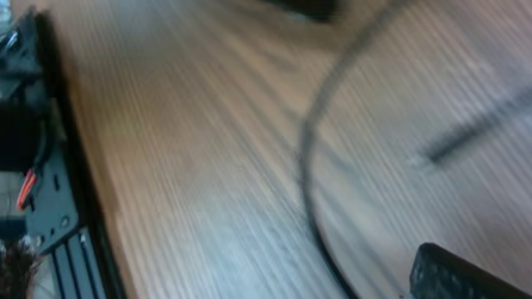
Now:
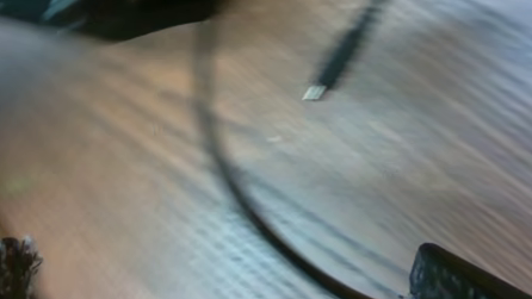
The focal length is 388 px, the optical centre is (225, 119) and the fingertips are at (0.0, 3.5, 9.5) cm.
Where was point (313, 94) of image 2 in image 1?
[415, 162]
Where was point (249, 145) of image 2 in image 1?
[340, 177]
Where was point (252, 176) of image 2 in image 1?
[333, 201]
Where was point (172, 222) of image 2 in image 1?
[249, 213]
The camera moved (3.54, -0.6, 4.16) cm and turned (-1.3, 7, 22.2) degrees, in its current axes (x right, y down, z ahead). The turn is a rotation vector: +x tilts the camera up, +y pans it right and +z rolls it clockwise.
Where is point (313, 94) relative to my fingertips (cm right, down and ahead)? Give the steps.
Match in image 1: (415, 162)
Lens distortion: small
Without the rotation = (415, 162) rotated by (1.3, -7, -22.2) degrees = (361, 89)
Parallax in x = 361 - 313 = 48 px
Pixels from centre = 361 - 225 = 136 px
Depth = (focal length * move right - pixels from centre * move ahead) / parallax = (388 * 3.54 - 136 * 4.16) / 48 = (1373.52 - 565.76) / 48 = 807.76 / 48 = 16.8 cm
Right of the camera = (x - centre x) * depth / focal length = (313 - 225) * 16.8 / 388 = 3.8 cm
Down from the camera = (y - centre y) * depth / focal length = (94 - 119) * 16.8 / 388 = -1.1 cm
Offset = (right, down, depth) - fingertips = (3.8, -1.1, 16.8) - (0.0, 3.5, 9.5) = (3.8, -4.6, 7.3) cm
Would the fingertips close on that exact spot? no
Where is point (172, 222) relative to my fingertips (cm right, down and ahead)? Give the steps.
Match in image 1: (249, 213)
Lens distortion: small
Without the rotation = (249, 213) rotated by (1.3, -7, -22.2) degrees = (234, 197)
Parallax in x = 234 - 172 = 62 px
Pixels from centre = 234 - 225 = 9 px
Depth = (focal length * move right - pixels from centre * move ahead) / parallax = (388 * 3.54 - 9 * 4.16) / 62 = (1373.52 - 37.44) / 62 = 1336.08 / 62 = 21.5 cm
Right of the camera = (x - centre x) * depth / focal length = (172 - 225) * 21.5 / 388 = -2.9 cm
Down from the camera = (y - centre y) * depth / focal length = (222 - 119) * 21.5 / 388 = 5.7 cm
Offset = (right, down, depth) - fingertips = (-2.9, 5.7, 21.5) - (0.0, 3.5, 9.5) = (-2.9, 2.2, 12.0) cm
Would the fingertips close on that exact spot? no
